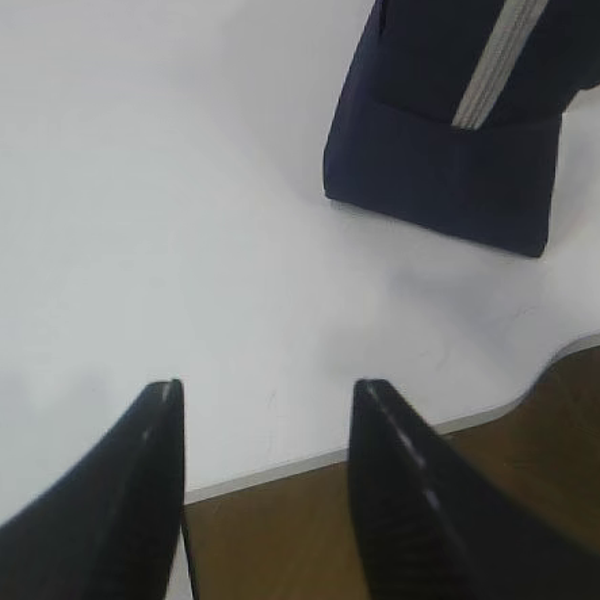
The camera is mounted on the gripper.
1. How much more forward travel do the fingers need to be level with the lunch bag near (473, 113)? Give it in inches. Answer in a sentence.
The approach-axis offset between the TCP and the lunch bag near (473, 113) is 9.0 inches.
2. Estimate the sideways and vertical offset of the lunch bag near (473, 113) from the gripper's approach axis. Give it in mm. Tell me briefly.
Move 101 millimeters right and 23 millimeters up.
